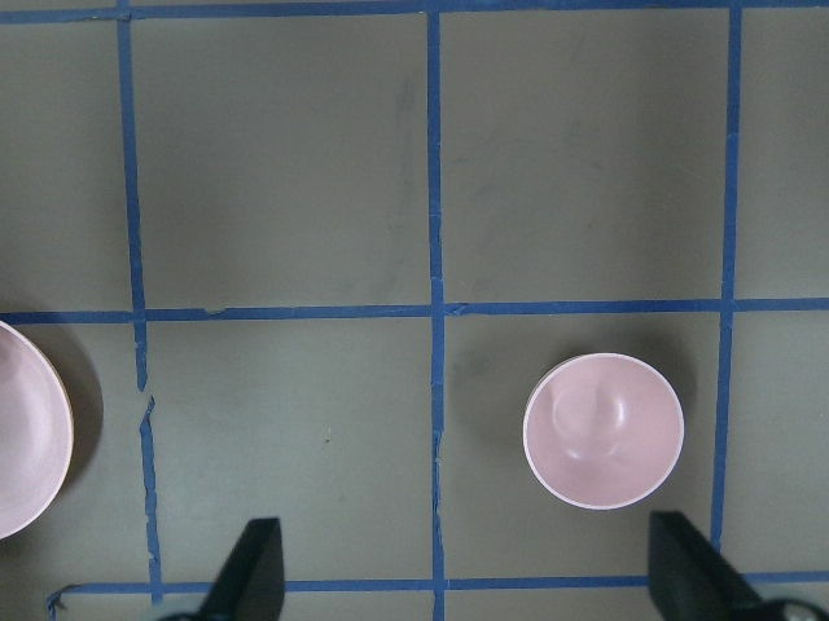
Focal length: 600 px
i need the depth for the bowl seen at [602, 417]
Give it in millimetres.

Roughly 495 millimetres from the viewpoint.

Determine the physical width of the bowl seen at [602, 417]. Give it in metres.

Something like 0.118 metres.

